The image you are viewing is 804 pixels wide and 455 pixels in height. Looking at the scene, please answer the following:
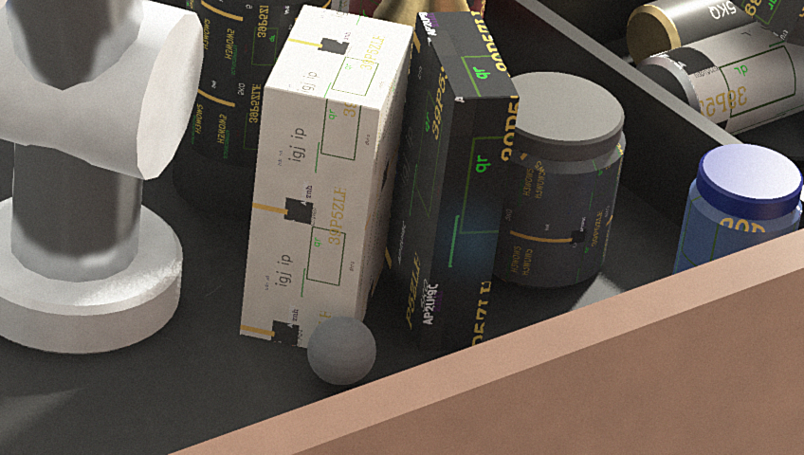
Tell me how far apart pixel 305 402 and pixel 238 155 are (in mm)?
190

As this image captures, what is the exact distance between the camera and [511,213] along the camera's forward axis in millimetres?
1783

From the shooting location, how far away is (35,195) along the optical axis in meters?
1.683

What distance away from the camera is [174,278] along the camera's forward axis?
1.729 m

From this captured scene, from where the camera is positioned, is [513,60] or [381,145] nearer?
[381,145]

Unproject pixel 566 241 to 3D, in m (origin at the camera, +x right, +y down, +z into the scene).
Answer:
(0.099, 0.008, 1.790)

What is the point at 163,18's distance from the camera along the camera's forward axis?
163.7cm

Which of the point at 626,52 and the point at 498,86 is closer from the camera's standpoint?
the point at 498,86

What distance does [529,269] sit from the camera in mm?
1800

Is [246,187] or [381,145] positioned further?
[246,187]

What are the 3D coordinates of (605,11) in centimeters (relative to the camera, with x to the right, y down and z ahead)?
(14.0, -14.9, 204.4)

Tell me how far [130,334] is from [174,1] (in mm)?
273

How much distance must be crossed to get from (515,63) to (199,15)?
0.279m

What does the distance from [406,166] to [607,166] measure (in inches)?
4.76

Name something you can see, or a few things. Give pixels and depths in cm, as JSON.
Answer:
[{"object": "jar", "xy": [559, 181], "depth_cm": 176.3}]

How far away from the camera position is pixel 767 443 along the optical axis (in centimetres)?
118.5

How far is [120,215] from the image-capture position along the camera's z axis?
169.7cm

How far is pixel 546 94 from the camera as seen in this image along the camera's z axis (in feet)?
5.886
